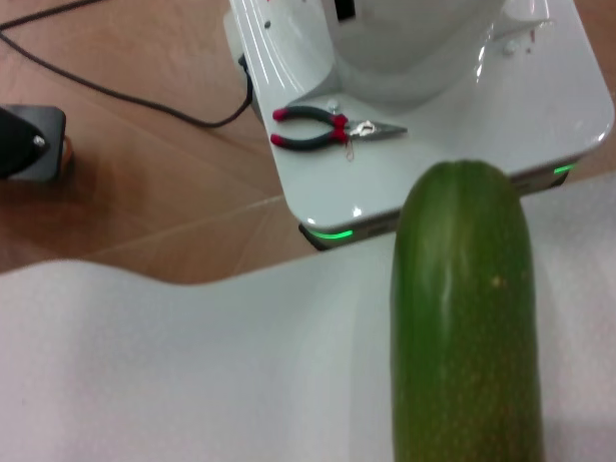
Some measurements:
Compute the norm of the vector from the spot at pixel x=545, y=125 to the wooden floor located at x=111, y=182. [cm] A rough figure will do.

Roughly 64 cm.

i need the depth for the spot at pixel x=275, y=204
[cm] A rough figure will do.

Roughly 93 cm.

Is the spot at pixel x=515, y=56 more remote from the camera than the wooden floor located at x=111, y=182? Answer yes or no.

No.

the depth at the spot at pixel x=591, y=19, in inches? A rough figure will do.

Roughly 37 in.

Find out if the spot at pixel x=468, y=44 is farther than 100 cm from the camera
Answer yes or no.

No.

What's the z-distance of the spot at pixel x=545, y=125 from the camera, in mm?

Roughly 675 mm.

